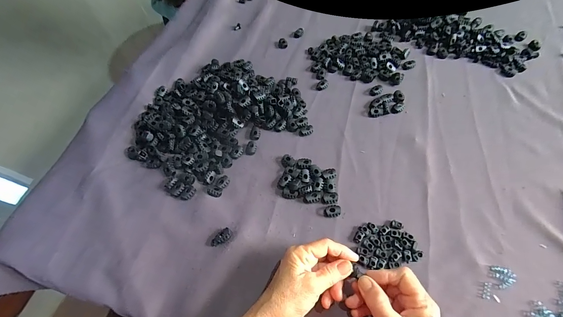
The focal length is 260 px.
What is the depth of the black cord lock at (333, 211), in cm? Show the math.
Edges: (323, 211), (341, 211)
Actual size ≈ 2.5 cm
Apparent size = 341 − 323 = 18 px
Distance from the camera = focal length × actual size / apparent size = 260 × 2.5 / 18 = 36.1 cm
